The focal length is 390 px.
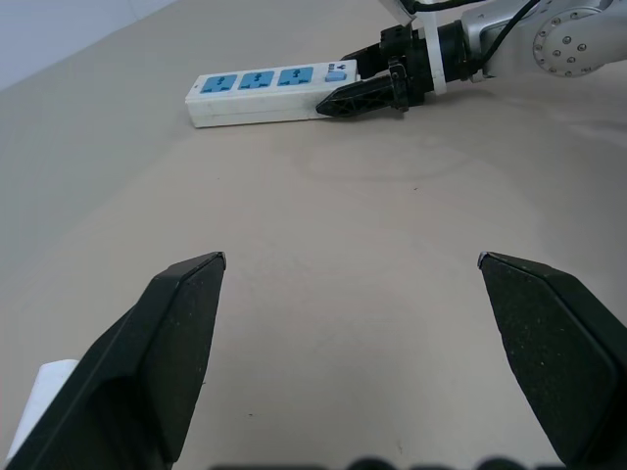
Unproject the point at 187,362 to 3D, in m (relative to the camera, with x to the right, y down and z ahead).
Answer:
(-0.025, 0.025, 0.075)

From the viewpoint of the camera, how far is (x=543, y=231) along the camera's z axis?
10.48 inches

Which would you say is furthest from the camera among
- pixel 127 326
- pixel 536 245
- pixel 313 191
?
pixel 313 191

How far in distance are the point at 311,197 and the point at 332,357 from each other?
0.143 metres

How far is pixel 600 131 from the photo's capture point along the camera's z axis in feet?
1.060

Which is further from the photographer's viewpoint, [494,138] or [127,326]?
[494,138]

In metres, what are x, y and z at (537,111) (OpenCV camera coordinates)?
(0.207, -0.117, 0.353)

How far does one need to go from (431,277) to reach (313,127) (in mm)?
207

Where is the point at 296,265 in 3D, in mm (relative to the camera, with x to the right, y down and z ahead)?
(-13, 21, 278)

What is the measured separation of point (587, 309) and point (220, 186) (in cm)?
31.8

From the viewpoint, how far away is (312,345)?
235 mm

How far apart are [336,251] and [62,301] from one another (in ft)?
0.688

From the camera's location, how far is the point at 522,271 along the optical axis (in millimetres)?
83

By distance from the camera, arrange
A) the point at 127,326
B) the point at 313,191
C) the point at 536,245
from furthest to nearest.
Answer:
the point at 313,191, the point at 536,245, the point at 127,326

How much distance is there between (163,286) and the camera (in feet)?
0.242

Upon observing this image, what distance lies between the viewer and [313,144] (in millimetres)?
370

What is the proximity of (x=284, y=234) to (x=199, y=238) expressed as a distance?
7.1 cm

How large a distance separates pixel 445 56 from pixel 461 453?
12.16 inches

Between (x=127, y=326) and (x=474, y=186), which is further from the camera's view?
(x=474, y=186)

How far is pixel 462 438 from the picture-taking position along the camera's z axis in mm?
188

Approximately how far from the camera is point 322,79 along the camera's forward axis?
0.384m

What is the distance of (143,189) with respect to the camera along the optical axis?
1.198 feet
